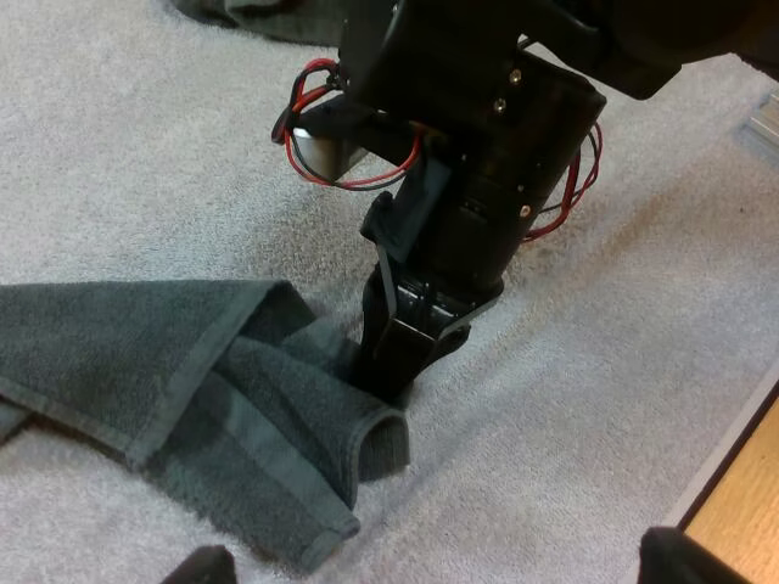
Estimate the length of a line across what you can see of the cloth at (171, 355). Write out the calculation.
True size ≈ 17.7 cm
Endpoints: (52, 284), (373, 477)
Apparent size = √((373 - 52)² + (477 - 284)²) = 375 px
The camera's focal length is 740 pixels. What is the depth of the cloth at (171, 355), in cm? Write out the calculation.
Distance from the camera = focal length · true size / apparent size = 740 · 17.7 / 375 = 34.9 cm
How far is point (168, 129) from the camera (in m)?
0.424
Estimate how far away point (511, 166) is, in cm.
26.4
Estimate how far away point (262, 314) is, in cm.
36.4
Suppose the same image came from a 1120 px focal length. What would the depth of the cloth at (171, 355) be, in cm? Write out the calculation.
Distance from the camera = focal length · true size / apparent size = 1120 · 17.7 / 375 = 52.9 cm
